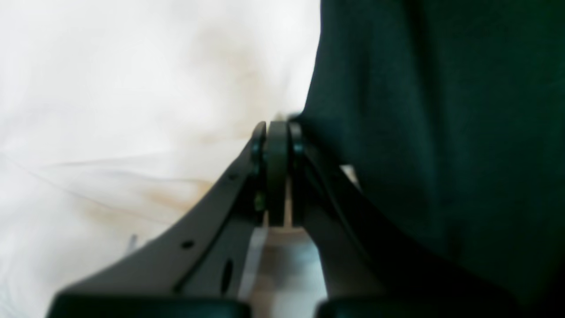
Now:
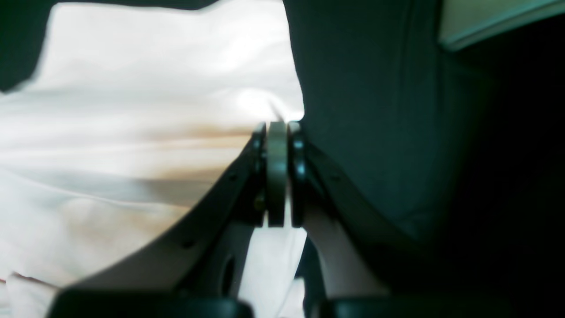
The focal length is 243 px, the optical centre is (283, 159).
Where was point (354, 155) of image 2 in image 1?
[509, 70]
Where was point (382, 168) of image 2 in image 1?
[557, 95]
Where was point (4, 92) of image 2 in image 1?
out of view
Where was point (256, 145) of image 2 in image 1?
on the gripper
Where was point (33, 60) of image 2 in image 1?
out of view
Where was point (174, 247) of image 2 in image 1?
on the gripper
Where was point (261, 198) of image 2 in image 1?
on the gripper
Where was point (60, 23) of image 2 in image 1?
out of view
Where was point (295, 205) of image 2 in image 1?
on the gripper
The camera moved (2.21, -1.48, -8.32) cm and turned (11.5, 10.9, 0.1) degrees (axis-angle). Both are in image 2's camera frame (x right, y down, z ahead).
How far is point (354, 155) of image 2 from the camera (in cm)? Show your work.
Same point in image 1: (509, 70)
Lens distortion: small
Without the rotation = (509, 70) rotated by (-11.5, -10.9, -0.1) degrees = (427, 130)
Disparity in x = 427 - 354 = 73 px
Pixels from centre = 427 - 283 = 144 px
Depth = (focal length * move right - pixels from centre * move ahead) / disparity = (243 * 2.21 - 144 * (-8.32)) / 73 = (537.03 - (-1198.08)) / 73 = 1735.11 / 73 = 23.8 cm
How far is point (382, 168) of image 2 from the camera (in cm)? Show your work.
Same point in image 1: (557, 95)
Lens distortion: too large to triangulate
Depth by eye ~ 23.9 cm
